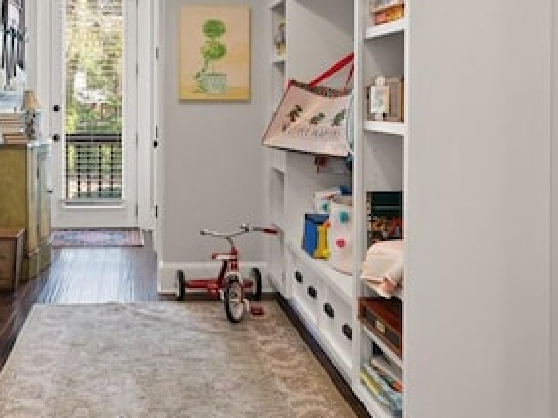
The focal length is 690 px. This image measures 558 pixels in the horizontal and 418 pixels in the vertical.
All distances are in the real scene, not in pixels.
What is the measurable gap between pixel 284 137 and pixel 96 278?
2.00 meters

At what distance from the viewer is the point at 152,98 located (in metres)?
6.21

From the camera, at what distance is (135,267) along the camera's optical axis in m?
4.93

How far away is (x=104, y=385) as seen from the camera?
9.20 ft

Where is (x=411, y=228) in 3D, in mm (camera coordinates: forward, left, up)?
(2105, -378, -50)

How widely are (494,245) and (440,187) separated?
0.24 metres

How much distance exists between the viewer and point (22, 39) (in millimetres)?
5350

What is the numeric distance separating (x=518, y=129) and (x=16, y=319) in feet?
8.83

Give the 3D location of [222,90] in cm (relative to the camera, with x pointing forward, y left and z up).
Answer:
(420, 35, 74)

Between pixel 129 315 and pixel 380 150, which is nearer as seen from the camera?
pixel 380 150

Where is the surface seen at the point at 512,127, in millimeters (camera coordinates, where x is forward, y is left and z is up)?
(2120, -676, 248)

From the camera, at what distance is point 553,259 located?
2.15m

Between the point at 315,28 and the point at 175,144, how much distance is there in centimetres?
116

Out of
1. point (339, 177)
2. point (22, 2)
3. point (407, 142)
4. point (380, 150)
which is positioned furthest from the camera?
point (22, 2)

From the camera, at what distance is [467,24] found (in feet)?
6.75

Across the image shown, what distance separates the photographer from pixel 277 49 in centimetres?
405

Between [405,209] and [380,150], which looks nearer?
[405,209]

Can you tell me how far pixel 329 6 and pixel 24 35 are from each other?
3044mm

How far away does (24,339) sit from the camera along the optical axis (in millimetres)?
3287

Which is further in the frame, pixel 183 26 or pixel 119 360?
pixel 183 26

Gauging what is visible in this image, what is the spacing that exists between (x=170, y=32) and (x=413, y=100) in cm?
244

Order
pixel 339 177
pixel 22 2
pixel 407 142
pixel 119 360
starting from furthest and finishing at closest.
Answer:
pixel 22 2, pixel 339 177, pixel 119 360, pixel 407 142

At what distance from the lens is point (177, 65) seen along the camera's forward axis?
4.14 metres
